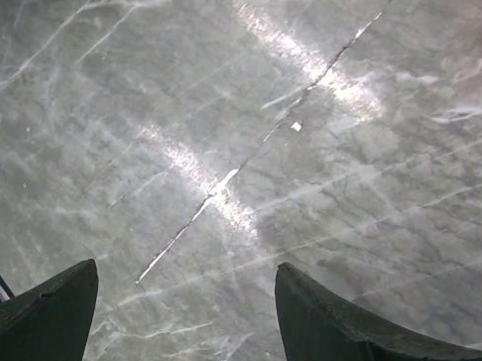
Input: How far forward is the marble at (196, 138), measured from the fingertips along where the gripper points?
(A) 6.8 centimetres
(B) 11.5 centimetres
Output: B
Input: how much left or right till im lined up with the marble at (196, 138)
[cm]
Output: right by 0.4 centimetres
